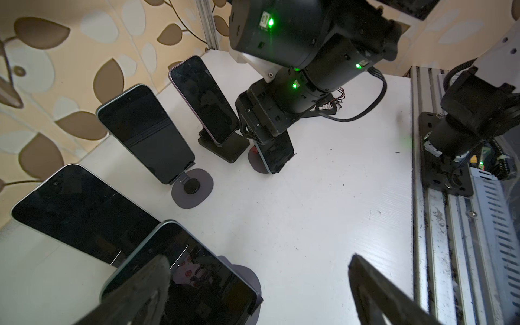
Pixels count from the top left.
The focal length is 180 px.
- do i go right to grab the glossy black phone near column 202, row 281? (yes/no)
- No.
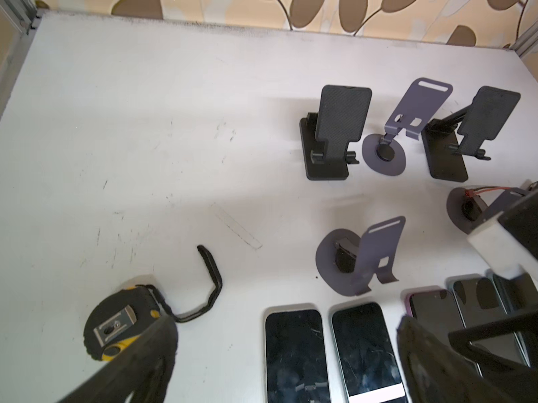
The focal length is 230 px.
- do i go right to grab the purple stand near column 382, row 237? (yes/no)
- Yes.
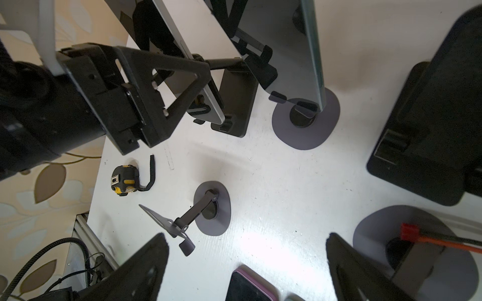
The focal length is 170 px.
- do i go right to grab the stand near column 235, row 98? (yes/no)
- No.
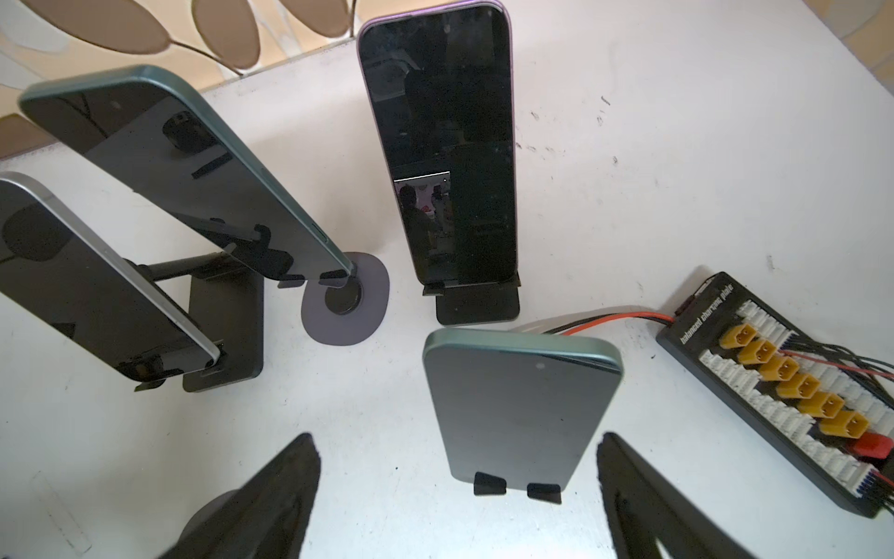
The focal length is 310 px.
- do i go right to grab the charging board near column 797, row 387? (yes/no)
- Yes.
